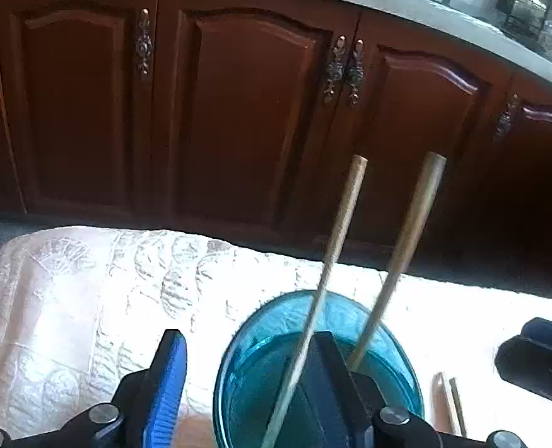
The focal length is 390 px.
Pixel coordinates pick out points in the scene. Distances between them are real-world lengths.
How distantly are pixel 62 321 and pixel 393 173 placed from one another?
0.828 meters

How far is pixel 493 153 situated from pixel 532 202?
0.794ft

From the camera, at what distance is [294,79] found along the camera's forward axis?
779 mm

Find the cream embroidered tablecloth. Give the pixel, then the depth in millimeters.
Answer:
(75,317), 275 millimeters

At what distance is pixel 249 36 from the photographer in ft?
2.350

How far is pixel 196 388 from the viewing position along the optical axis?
27.7 cm

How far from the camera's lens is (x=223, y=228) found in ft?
3.415

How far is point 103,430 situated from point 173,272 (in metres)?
0.255

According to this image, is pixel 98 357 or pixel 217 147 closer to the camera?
pixel 98 357

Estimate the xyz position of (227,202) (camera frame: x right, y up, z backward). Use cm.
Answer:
(-12.3, 5.5, -98.4)

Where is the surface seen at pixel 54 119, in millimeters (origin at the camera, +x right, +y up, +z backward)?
(-524, 261, -802)

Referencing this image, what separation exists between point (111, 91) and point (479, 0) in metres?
1.249

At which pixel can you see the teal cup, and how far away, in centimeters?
[402, 375], 20.8 centimeters

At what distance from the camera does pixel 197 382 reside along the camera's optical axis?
28.0cm

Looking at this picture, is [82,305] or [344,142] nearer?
[82,305]

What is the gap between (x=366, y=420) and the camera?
0.251 ft

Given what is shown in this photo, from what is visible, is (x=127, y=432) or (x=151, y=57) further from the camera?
(x=151, y=57)

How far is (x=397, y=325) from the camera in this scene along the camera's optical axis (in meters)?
0.339

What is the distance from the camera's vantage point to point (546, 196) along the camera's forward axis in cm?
95.0
